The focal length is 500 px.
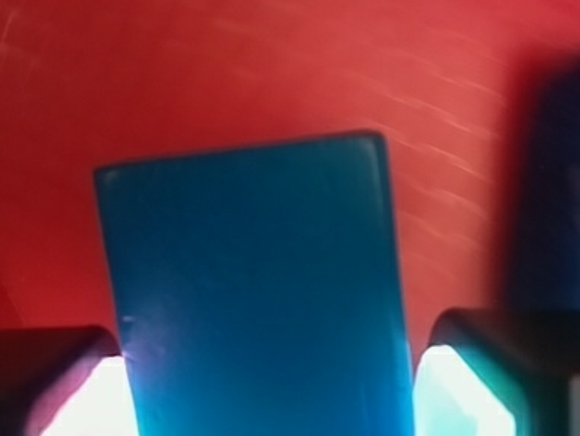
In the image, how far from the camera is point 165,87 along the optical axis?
14.0cm

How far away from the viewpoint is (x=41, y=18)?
0.133 m

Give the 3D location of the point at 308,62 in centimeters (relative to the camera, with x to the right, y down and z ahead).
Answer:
(0.5, -4.4, 14.1)

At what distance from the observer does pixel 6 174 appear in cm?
14.1

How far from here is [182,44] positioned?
0.138 m

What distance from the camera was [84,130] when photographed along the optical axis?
0.141 m

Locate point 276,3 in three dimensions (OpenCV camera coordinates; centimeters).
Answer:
(-0.4, -6.0, 13.7)

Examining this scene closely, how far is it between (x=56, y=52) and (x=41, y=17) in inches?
0.42

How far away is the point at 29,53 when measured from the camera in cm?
13.5

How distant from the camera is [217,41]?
138mm

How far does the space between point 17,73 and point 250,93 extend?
0.225 feet

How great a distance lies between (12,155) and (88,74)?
0.033 m

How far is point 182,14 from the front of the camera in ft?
0.446

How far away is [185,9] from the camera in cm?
13.6

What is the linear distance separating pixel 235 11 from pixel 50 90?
58 millimetres

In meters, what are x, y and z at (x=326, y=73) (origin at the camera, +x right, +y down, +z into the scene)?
(0.011, -0.041, 0.142)
